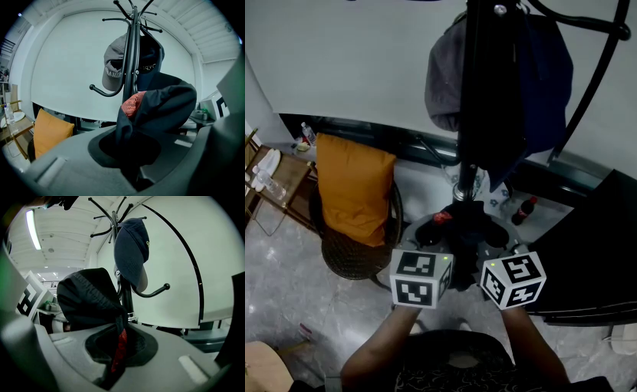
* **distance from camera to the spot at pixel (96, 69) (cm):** 48
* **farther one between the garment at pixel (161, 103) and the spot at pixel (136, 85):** spot at pixel (136, 85)
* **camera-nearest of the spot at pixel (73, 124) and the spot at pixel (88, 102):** spot at pixel (73, 124)
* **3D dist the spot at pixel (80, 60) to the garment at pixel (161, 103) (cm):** 70
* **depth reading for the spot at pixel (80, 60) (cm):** 44
